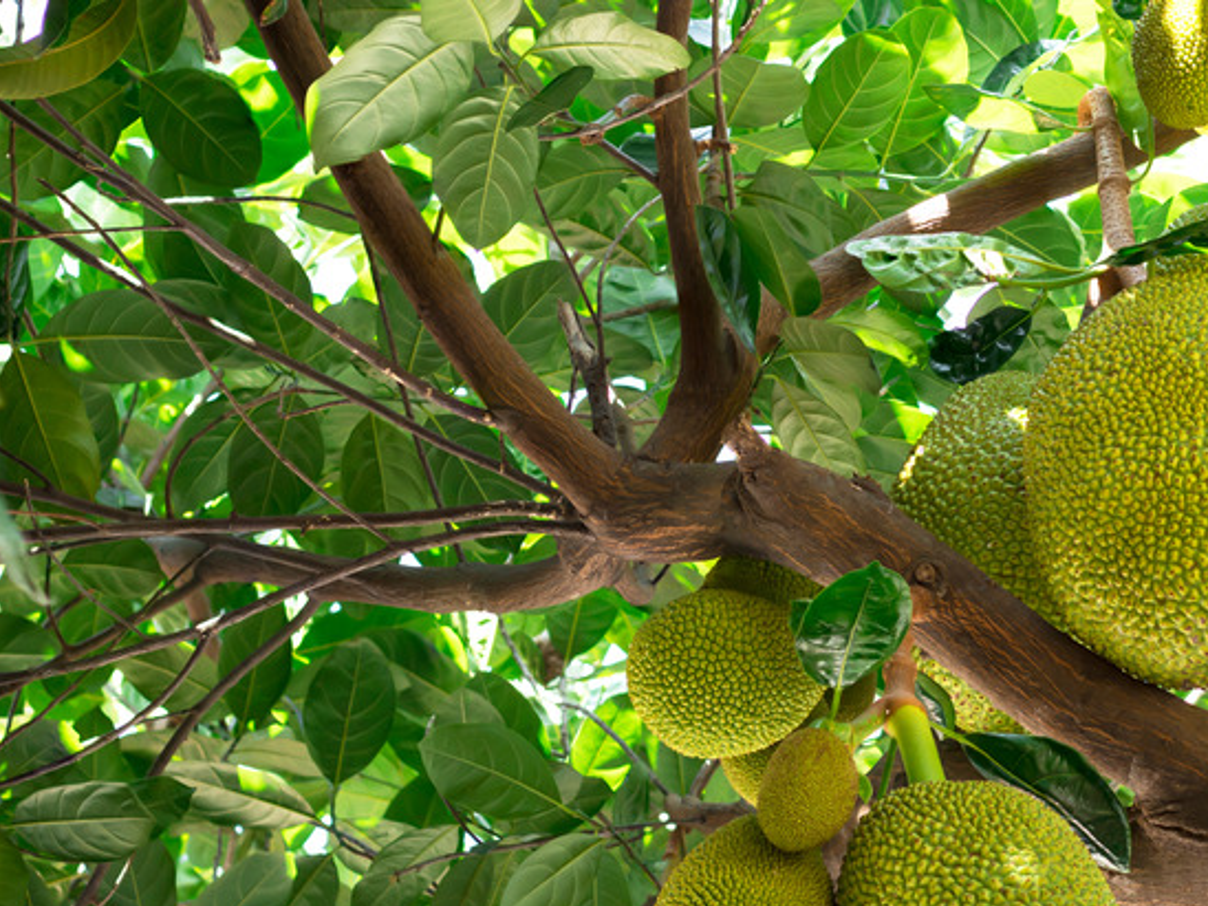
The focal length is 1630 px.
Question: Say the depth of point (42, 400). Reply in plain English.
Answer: From the lens, point (42, 400) is about 5 ft away.

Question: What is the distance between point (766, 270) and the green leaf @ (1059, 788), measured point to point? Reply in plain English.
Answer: Taking depth into account, point (766, 270) and the green leaf @ (1059, 788) are 2 ft apart.

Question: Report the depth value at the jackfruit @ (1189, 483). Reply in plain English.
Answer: The distance between the lens and the jackfruit @ (1189, 483) is 4 ft.

